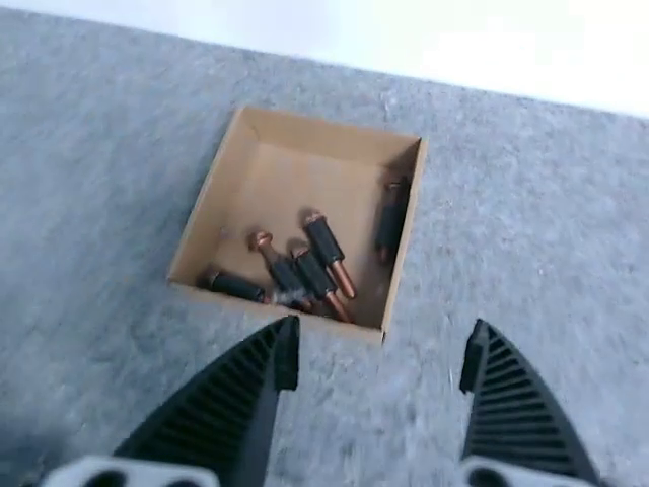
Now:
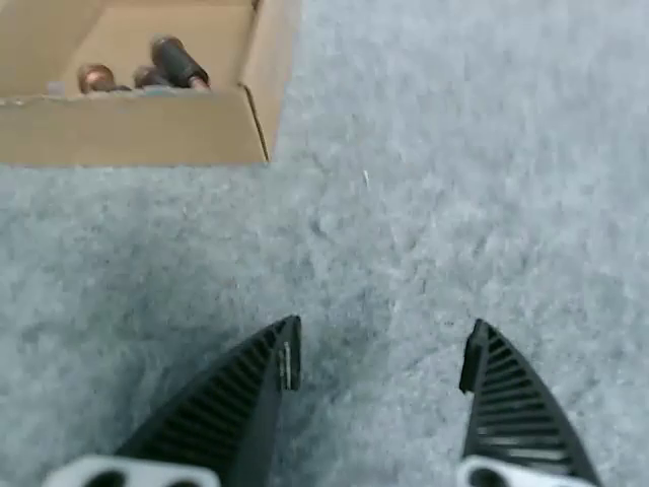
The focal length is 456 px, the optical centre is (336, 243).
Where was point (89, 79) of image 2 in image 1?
[259, 242]
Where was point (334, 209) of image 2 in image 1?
[424, 399]
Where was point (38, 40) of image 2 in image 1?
[220, 196]
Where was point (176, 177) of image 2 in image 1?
[316, 342]
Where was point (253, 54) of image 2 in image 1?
[391, 297]
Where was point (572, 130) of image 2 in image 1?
[609, 369]
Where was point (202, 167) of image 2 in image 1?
[334, 337]
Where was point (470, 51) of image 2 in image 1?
[549, 267]
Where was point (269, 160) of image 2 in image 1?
[382, 343]
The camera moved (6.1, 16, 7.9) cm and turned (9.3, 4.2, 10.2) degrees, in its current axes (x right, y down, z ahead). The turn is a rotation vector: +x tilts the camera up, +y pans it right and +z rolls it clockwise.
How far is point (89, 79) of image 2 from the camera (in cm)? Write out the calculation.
Same point in image 1: (259, 242)
Lens distortion: small
Corrected for the turn = (259, 242) rotated by (-9.3, -4.2, -10.2) degrees = (231, 334)
Parallax in y = 334 - 79 = 255 px
Pixels from centre = 334 - 243 = 91 px
Depth = (focal length · move down - pixels from centre · move ahead) / parallax = (456 · 16 - 91 · 7.9) / 255 = (7296 - 718.9) / 255 = 6577.1 / 255 = 25.8 cm
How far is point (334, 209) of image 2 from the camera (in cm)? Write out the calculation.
Same point in image 1: (424, 399)
Lens distortion: small
Corrected for the turn = (424, 399) rotated by (-9.3, -4.2, -10.2) degrees = (429, 467)
Parallax in y = 467 - 209 = 258 px
Pixels from centre = 467 - 243 = 224 px
Depth = (focal length · move down - pixels from centre · move ahead) / parallax = (456 · 16 - 224 · 7.9) / 258 = (7296 - 1769.6) / 258 = 5526.4 / 258 = 21.4 cm
